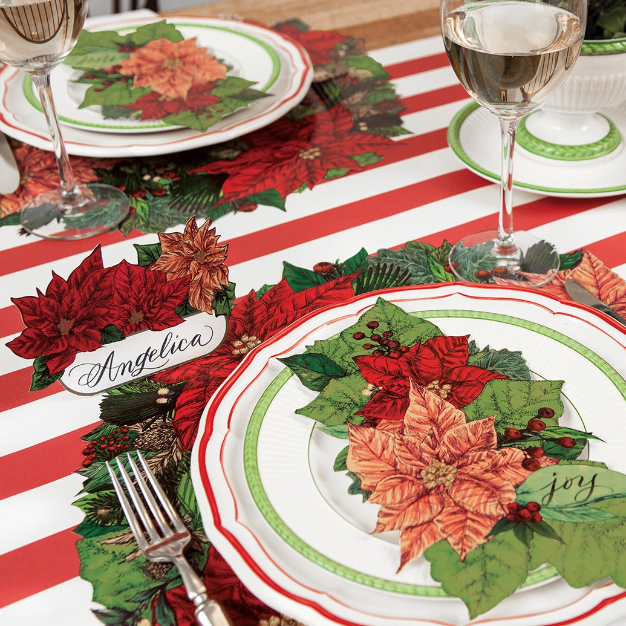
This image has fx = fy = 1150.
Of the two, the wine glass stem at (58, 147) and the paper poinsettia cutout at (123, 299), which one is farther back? wine glass stem
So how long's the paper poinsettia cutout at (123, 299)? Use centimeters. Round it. 13
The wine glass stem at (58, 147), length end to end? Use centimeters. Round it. 9
